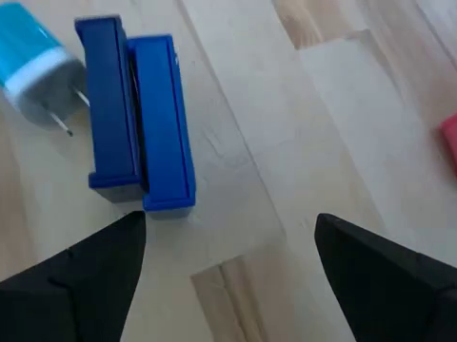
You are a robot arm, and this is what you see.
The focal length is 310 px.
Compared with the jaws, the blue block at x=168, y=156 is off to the left.
